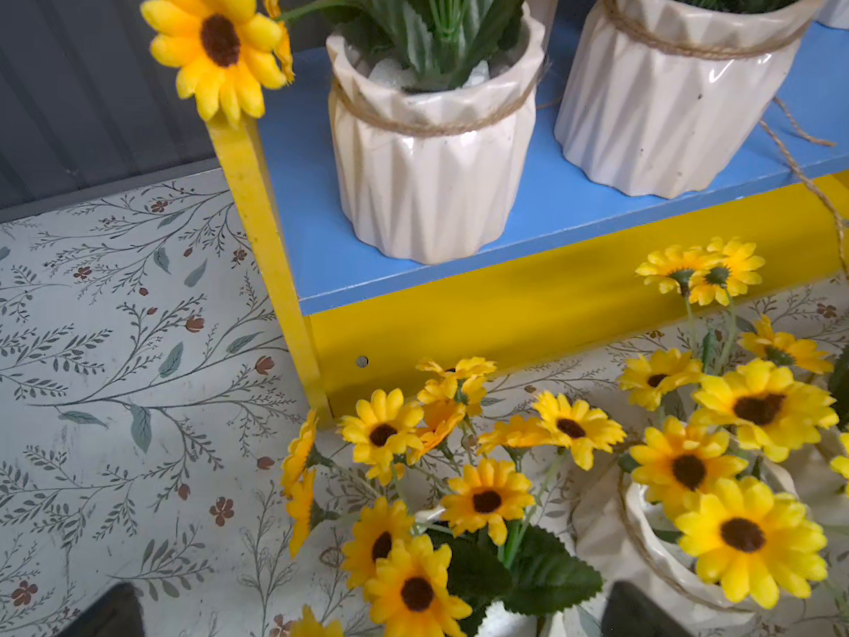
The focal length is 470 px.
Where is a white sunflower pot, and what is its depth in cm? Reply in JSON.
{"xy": [657, 117], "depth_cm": 21.2}
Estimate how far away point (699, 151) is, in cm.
22.1
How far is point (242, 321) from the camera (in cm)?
39.4
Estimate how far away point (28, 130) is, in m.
0.458
